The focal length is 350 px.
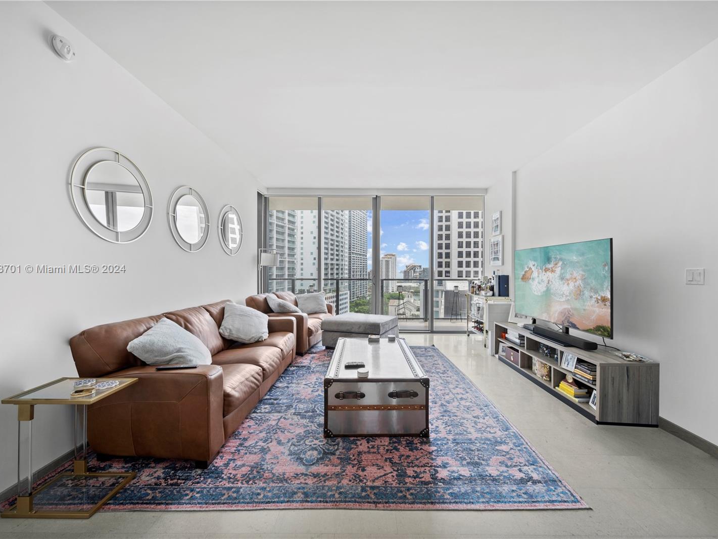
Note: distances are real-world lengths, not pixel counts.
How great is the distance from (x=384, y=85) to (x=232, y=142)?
2.29 meters

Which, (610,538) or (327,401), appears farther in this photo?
(327,401)

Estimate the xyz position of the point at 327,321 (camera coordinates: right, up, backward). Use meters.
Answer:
(-0.46, -0.75, -5.09)

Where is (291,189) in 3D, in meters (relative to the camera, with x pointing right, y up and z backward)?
(-1.27, 1.51, -6.72)

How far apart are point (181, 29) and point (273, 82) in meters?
0.76

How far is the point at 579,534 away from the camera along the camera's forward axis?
5.17 ft

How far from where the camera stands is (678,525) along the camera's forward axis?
63.7 inches

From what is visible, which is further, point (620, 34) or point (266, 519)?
point (620, 34)

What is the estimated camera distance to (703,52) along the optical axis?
232 centimetres

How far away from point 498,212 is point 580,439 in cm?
411

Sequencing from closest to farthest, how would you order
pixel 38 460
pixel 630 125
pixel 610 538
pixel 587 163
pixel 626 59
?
pixel 610 538
pixel 38 460
pixel 626 59
pixel 630 125
pixel 587 163

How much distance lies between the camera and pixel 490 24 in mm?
2146

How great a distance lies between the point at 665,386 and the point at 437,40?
3.00 metres

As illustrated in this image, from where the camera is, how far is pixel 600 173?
3323 millimetres

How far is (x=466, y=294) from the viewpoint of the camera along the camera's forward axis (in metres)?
6.57

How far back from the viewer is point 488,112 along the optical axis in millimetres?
3371

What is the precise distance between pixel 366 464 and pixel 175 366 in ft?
4.42

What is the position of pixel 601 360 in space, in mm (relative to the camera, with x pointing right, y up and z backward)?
(1880, -708, -2676)

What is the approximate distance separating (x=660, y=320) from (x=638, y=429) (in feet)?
2.77

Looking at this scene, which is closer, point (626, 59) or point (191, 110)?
point (626, 59)

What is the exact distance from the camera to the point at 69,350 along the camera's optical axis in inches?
88.8

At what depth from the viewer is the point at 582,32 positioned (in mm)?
2194

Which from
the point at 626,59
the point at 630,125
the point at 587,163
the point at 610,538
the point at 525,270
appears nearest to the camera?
the point at 610,538
